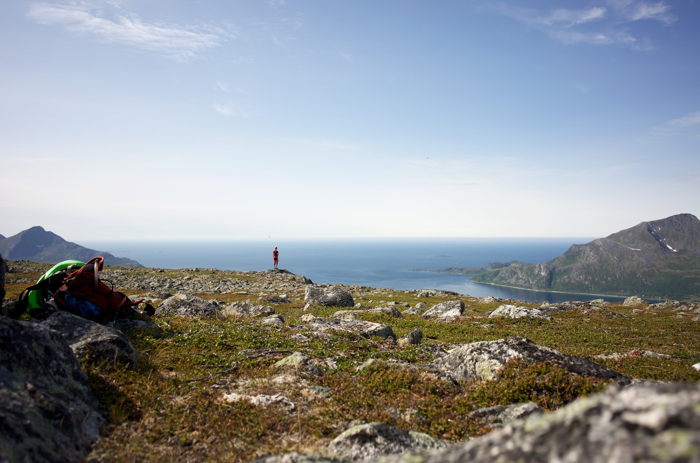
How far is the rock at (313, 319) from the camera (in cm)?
310.0
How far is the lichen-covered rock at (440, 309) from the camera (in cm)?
410.0
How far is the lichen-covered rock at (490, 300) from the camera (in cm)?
930.0
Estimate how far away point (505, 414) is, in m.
1.522
